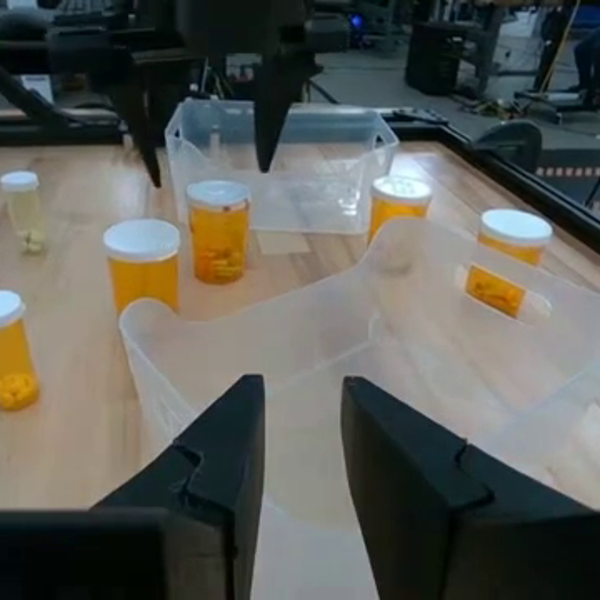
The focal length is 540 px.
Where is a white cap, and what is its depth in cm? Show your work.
Pixel: (140, 240)
Edge pixels: (104, 240), (179, 240)
Size in the image = 179 - 104 = 75 px
Real size ≈ 4.4 cm
Distance from the camera = focal length · real size / size in the image = 540 · 4.4 / 75 = 31.7 cm
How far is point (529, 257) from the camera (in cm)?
33.8
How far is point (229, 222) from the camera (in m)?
0.39
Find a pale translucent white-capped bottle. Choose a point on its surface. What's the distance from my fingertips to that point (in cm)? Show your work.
Where the fingertips would meet: pixel (308, 395), depth ≈ 10.9 cm
Pale translucent white-capped bottle: pixel (19, 182), depth ≈ 41.4 cm
Ahead = object depth - fingertip depth = 41.4 - 10.9 = 30.5 cm
Right of the fingertips ≈ -19.3 cm
Down from the fingertips ≈ -11.2 cm
Straight-line distance = √(ahead² + right² + down²) = √(30.5² + (-19.3)² + (-11.2)²) = 37.8 cm
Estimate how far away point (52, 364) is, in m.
0.33
